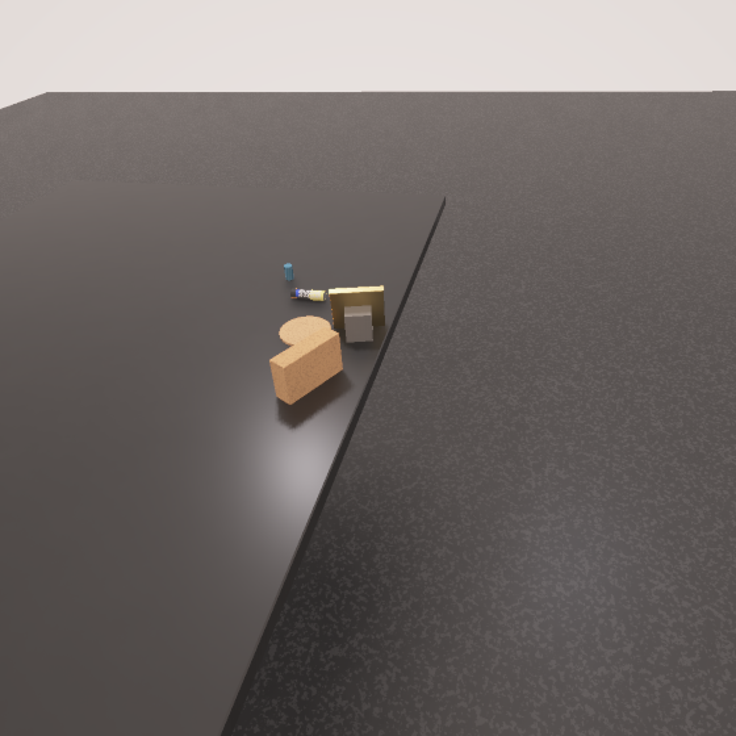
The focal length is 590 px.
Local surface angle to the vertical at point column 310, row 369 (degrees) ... 0
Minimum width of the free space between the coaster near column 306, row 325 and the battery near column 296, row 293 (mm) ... 55
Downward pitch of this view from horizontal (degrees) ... 37
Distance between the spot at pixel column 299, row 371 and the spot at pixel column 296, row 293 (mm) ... 289
